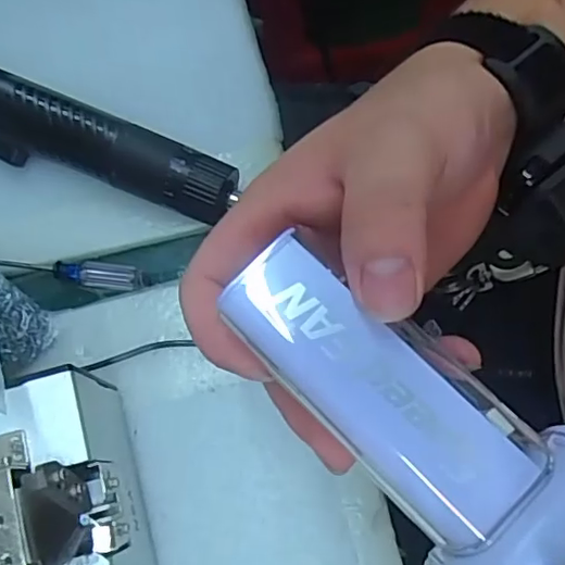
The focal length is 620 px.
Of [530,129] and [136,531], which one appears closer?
[530,129]

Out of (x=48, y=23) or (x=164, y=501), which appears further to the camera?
(x=48, y=23)

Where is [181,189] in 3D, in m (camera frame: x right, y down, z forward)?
(-0.052, -0.048, 0.324)

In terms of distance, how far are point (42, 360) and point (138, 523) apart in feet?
0.33

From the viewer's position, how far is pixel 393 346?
17.7 centimetres

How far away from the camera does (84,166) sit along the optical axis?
1.117ft

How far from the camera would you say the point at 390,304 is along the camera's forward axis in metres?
0.17

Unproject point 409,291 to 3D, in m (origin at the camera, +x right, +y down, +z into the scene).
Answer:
(0.034, 0.003, 0.171)

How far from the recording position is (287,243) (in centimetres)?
18.6

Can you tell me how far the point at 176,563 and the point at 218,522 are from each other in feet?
0.09

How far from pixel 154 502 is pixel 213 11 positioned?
290 millimetres

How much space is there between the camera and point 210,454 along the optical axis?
1.029 ft

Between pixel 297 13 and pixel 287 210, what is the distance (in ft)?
3.64

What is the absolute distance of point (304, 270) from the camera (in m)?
0.18

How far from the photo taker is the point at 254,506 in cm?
30.5

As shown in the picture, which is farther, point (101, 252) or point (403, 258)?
point (101, 252)

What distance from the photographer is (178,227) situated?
35.1 cm

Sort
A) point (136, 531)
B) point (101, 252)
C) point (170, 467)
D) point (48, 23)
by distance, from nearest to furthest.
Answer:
point (136, 531)
point (170, 467)
point (101, 252)
point (48, 23)

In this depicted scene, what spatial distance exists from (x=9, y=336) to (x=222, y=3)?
235 millimetres

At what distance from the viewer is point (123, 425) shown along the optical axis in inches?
12.36

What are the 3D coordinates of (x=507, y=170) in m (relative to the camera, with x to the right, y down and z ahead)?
(0.091, -0.045, 0.261)

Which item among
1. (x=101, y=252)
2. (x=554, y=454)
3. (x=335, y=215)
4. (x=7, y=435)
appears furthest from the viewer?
(x=101, y=252)

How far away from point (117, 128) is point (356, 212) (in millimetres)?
201
